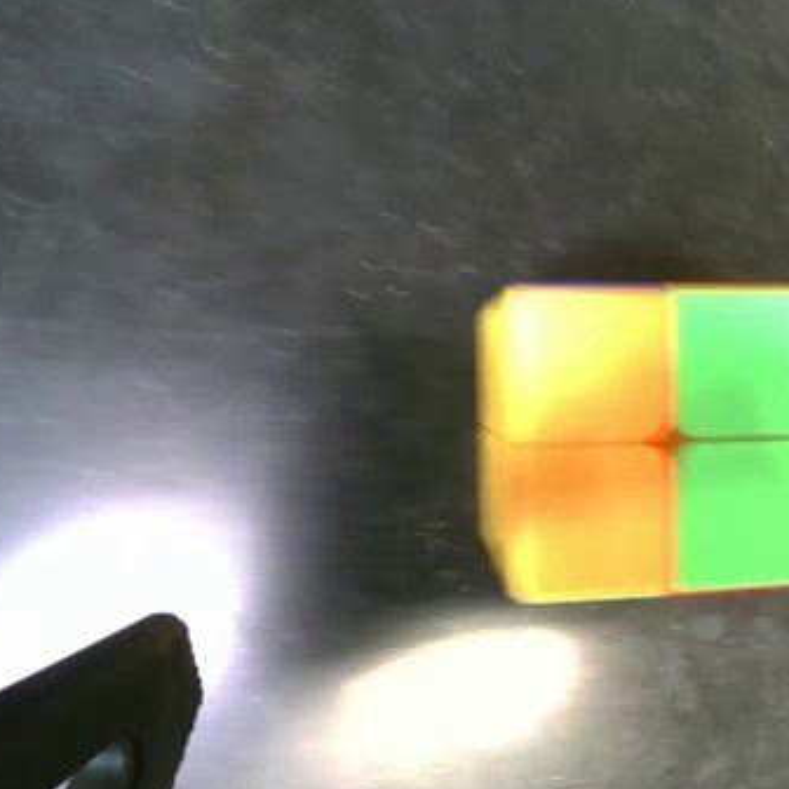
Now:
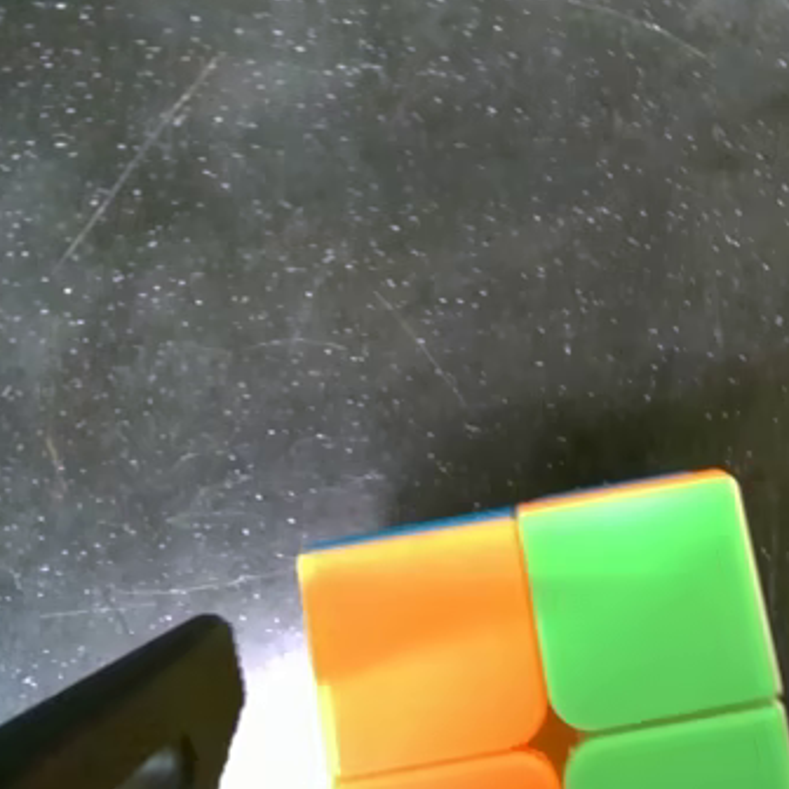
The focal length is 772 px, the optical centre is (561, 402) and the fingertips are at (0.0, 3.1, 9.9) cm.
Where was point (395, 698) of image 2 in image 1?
[570, 396]
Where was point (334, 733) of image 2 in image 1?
[525, 414]
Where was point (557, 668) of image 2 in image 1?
[682, 394]
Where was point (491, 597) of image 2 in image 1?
[642, 341]
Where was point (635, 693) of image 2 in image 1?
[728, 418]
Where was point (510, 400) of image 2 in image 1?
[589, 231]
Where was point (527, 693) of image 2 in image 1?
[656, 407]
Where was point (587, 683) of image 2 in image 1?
[700, 407]
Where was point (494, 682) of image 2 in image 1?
[635, 396]
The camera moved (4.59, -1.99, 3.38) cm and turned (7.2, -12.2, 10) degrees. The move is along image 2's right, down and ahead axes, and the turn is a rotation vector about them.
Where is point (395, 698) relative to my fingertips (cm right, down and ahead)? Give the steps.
Match in image 1: (570, 396)
Lens distortion: small
With the camera's turn undone = (570, 396) rotated by (-7.2, 12.2, -10) degrees = (745, 478)
Disparity in x = 745 - 395 = 350 px
Pixels from centre = 745 - 561 = 184 px
Depth = (focal length · move right - pixels from centre · move ahead) / disparity = (772 · 4.59 - 184 · 3.38) / 350 = (3543.48 - 621.92) / 350 = 2921.56 / 350 = 8.3 cm
Right of the camera = (x - centre x) · depth / focal length = (395 - 561) · 8.3 / 772 = -1.8 cm
Down from the camera = (y - centre y) · depth / focal length = (698 - 402) · 8.3 / 772 = 3.2 cm
From the fingertips = (right, down, depth) - fingertips = (-1.8, 3.2, 8.3) - (0.0, 3.1, 9.9) = (-1.8, 0.1, -1.6) cm
Between the fingers? yes
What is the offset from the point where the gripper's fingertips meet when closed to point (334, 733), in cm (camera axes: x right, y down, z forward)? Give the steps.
Match in image 1: (525, 414)
Lens distortion: small
With the camera's turn undone = (525, 414) rotated by (-7.2, 12.2, -10) degrees = (702, 504)
Disparity in x = 702 - 334 = 368 px
Pixels from centre = 702 - 561 = 141 px
Depth = (focal length · move right - pixels from centre · move ahead) / disparity = (772 · 4.59 - 141 · 3.38) / 368 = (3543.48 - 476.58) / 368 = 3066.9 / 368 = 8.3 cm
Right of the camera = (x - centre x) · depth / focal length = (334 - 561) · 8.3 / 772 = -2.4 cm
Down from the camera = (y - centre y) · depth / focal length = (733 - 402) · 8.3 / 772 = 3.6 cm
From the fingertips = (right, down, depth) - fingertips = (-2.4, 3.6, 8.3) - (0.0, 3.1, 9.9) = (-2.4, 0.5, -1.6) cm
Between the fingers? maybe
